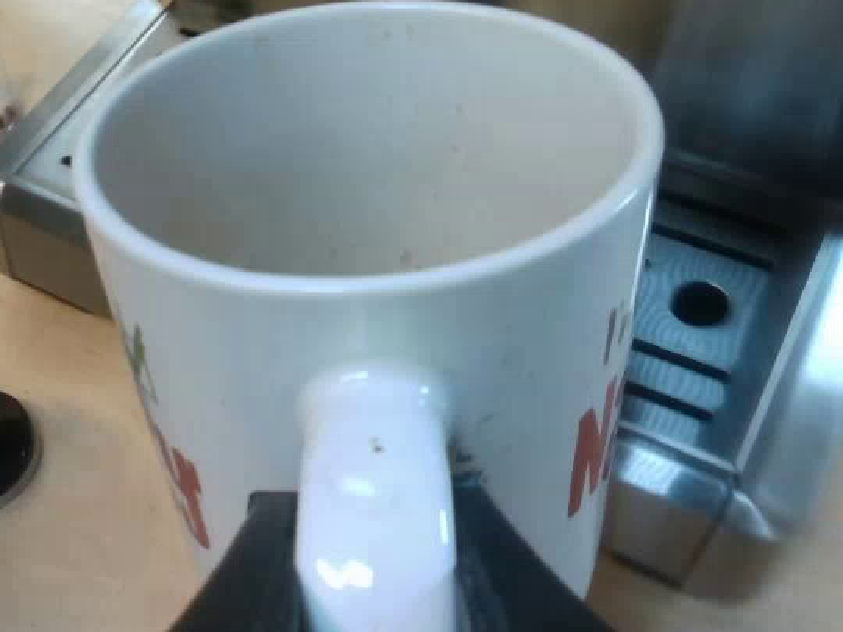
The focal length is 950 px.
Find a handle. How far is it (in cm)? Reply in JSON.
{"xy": [377, 515], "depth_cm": 9.5}
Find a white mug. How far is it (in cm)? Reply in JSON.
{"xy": [366, 213], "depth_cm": 18.6}
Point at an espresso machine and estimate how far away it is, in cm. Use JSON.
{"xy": [729, 431], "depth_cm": 28.9}
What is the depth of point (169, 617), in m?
0.331
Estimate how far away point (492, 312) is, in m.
0.115
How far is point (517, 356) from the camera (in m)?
0.123
